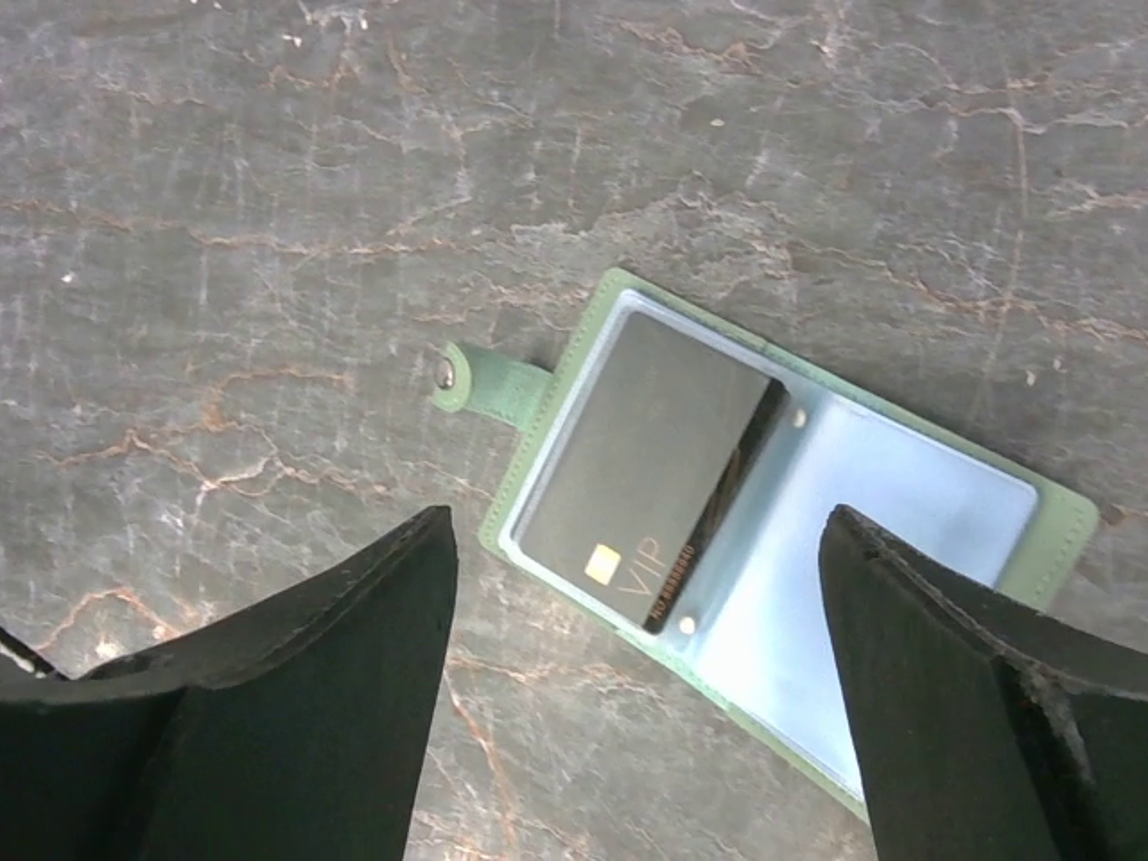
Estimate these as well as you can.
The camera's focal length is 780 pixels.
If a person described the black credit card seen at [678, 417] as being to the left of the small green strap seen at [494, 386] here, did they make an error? yes
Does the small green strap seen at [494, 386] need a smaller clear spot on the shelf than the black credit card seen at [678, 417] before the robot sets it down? yes
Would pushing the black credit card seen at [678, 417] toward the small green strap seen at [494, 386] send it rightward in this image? no
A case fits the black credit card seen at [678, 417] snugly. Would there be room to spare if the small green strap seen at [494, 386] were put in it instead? yes
